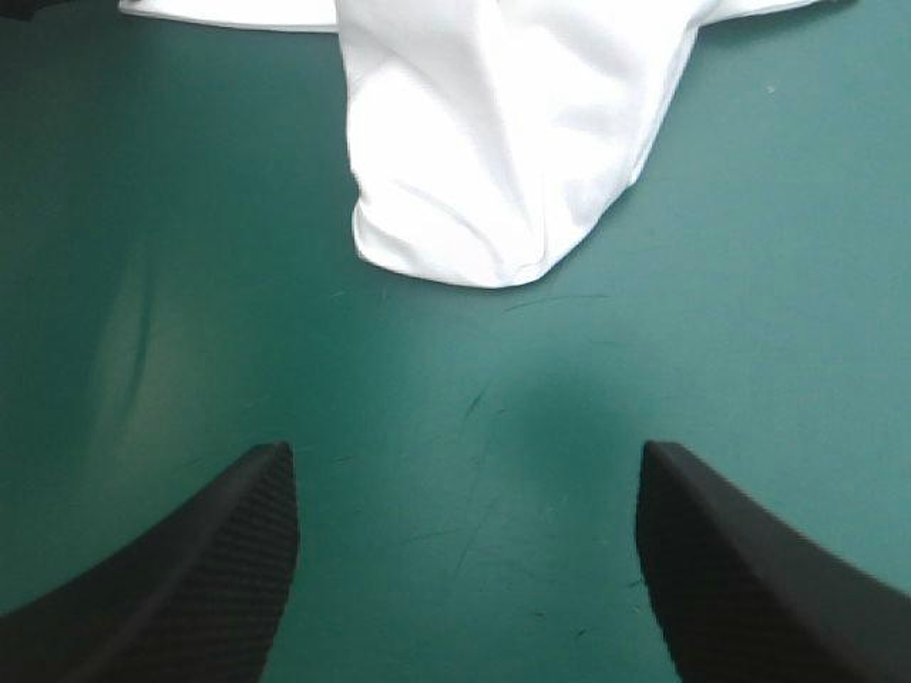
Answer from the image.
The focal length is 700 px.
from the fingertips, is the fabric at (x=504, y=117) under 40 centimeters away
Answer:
Yes.
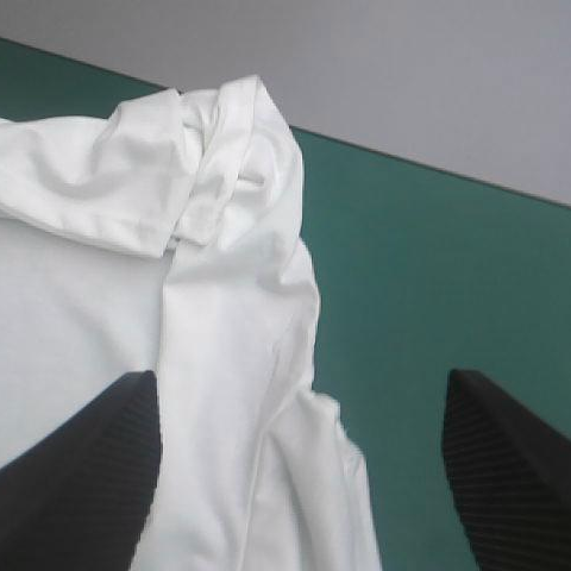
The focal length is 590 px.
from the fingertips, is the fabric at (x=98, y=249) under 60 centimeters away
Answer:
Yes.
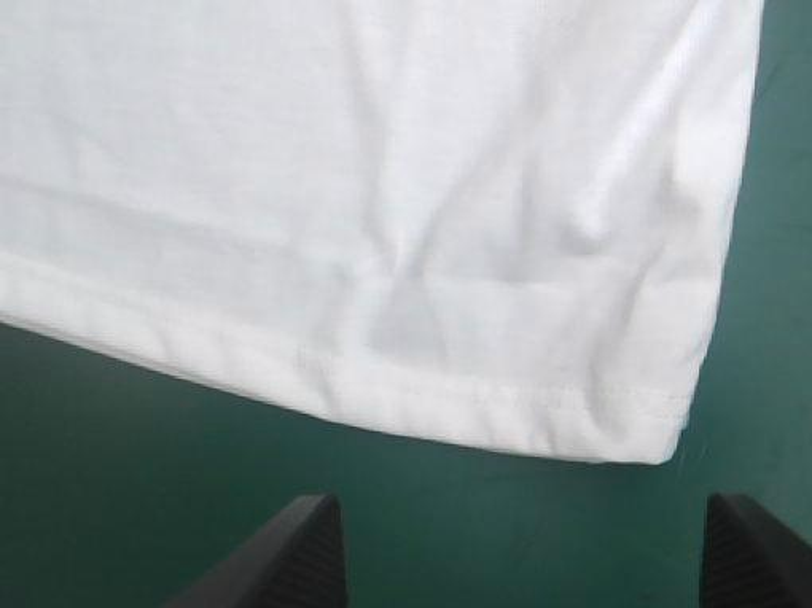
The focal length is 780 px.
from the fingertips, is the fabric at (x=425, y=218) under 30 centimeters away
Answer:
Yes.
